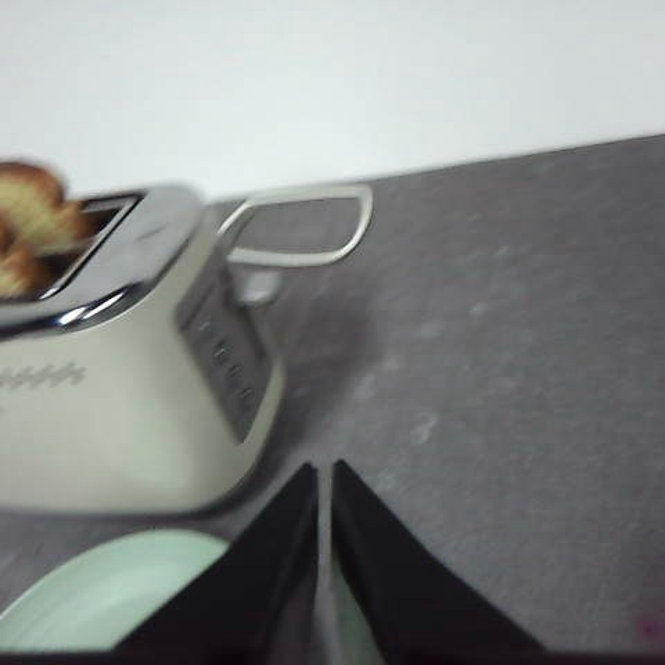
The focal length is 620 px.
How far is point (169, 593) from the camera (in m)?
0.37
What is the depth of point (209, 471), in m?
0.39
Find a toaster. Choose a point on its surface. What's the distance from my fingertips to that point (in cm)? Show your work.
Where the fingertips would meet: at (326, 480), depth ≈ 12.3 cm
Toaster: at (121, 388), depth ≈ 33.4 cm
Forward = object depth − fingertip depth = 33.4 − 12.3 = 21.1 cm
Right of the fingertips ≈ -10.8 cm
Down from the fingertips ≈ 0.1 cm
Straight-line distance = √(forward² + right² + down²) = √(21.1² + (-10.8)² + 0.1²) = 23.7 cm
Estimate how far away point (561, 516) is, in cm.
35.1
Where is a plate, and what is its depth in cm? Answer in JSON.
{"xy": [93, 599], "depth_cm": 37.8}
